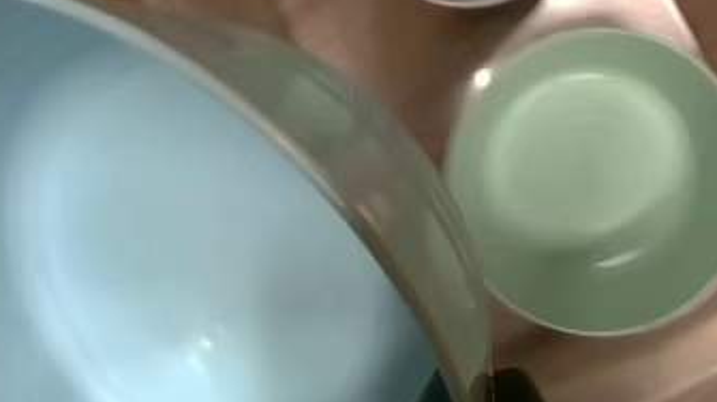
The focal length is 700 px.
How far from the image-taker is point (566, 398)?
1.066ft

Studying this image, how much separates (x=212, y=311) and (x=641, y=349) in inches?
9.36

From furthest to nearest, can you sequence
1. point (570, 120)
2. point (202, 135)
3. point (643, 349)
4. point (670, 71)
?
point (643, 349) → point (570, 120) → point (670, 71) → point (202, 135)

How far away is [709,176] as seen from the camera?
0.265 meters

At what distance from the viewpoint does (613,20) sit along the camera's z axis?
294 millimetres

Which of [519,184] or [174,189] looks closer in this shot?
[174,189]

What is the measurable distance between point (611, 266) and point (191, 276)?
20.1 cm

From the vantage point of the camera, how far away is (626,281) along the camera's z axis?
27.7 cm

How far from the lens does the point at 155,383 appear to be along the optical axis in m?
0.148

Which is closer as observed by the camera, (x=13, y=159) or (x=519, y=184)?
(x=13, y=159)

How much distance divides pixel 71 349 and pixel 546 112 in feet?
0.683

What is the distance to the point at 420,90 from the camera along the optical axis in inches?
12.64

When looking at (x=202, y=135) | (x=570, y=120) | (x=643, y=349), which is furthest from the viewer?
(x=643, y=349)

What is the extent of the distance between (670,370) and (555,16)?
174 millimetres

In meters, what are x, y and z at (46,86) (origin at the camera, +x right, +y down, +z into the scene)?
(-0.051, -0.020, 0.126)

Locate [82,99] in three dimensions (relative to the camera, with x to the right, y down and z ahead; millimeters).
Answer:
(-47, -18, 129)

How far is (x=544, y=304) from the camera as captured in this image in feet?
0.890

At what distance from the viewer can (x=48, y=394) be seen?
14.5cm

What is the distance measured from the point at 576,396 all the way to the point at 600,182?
0.348 ft

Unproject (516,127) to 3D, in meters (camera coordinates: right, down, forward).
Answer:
(0.069, -0.032, 0.295)

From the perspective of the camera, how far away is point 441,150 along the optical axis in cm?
32.2

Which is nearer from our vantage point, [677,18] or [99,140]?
[99,140]

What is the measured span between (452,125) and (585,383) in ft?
0.450
